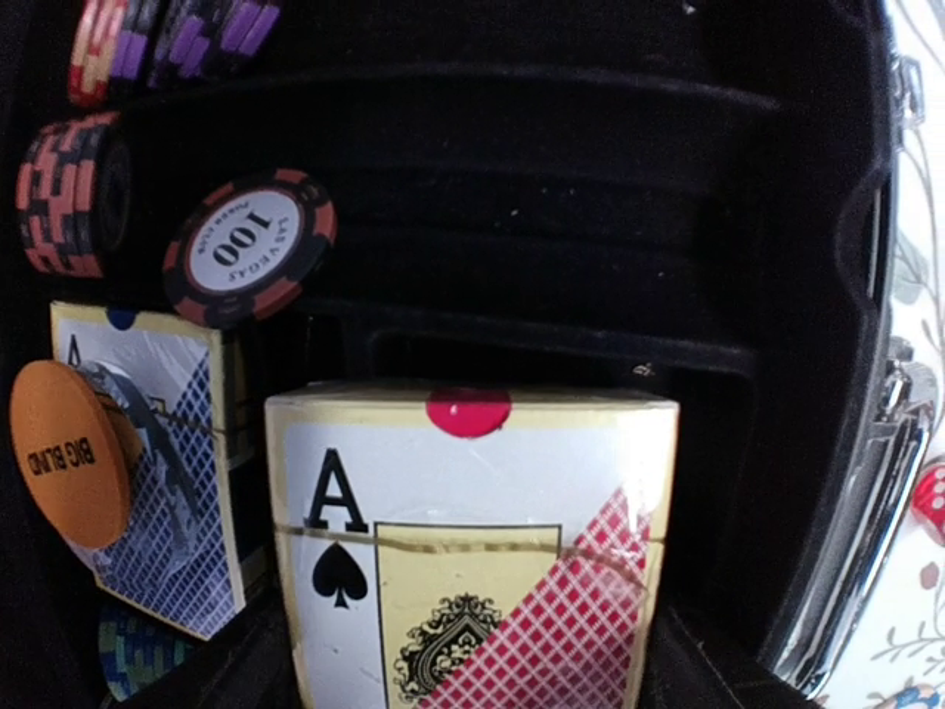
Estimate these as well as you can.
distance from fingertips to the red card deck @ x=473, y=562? around 28 mm
